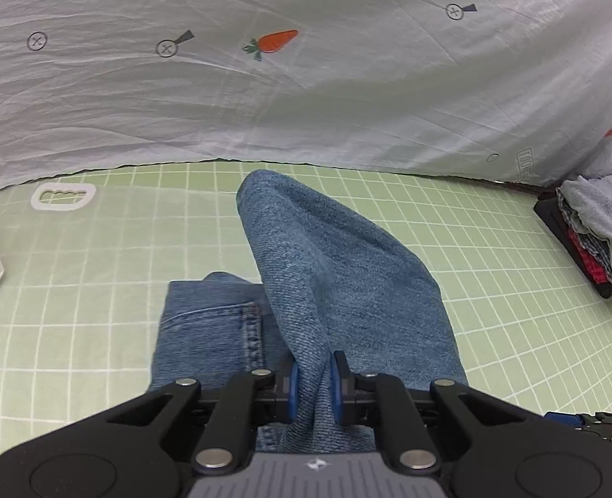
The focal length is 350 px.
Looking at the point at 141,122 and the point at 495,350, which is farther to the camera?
the point at 141,122

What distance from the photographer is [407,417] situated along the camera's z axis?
0.072 meters

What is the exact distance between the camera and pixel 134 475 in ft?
0.158

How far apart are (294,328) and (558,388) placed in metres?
0.431

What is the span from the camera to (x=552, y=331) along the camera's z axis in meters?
0.417

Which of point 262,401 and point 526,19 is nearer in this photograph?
point 262,401

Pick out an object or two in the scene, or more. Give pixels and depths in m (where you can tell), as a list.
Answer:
- jeans [330, 273]
- carrot-print sheet [316, 78]: 0.457 m

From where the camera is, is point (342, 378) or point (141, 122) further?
point (141, 122)

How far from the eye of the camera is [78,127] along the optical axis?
1.267ft

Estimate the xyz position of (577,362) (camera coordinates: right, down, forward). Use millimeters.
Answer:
(414, 164, 384)

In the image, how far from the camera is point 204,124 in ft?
1.540

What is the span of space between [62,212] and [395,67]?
1.635 ft

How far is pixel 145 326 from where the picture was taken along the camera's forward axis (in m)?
0.286

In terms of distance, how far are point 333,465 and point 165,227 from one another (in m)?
0.361

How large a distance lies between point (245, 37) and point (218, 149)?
6.74 inches

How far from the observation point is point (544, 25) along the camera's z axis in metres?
0.384

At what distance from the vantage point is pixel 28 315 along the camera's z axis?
25.2 cm

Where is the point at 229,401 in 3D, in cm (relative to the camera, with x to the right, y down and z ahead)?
(-2.0, 3.9, 8.2)
